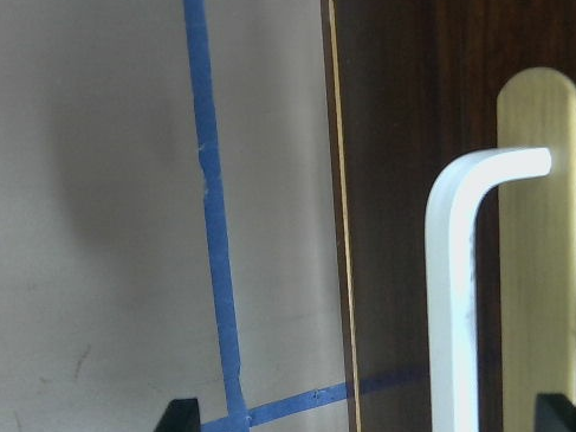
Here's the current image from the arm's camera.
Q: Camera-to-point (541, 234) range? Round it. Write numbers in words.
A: fifteen centimetres
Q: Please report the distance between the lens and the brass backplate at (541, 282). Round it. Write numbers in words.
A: fifteen centimetres
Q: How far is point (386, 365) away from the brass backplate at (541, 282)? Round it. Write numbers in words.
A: thirteen centimetres
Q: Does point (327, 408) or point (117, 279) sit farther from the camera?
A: point (327, 408)
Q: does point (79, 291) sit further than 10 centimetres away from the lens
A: yes
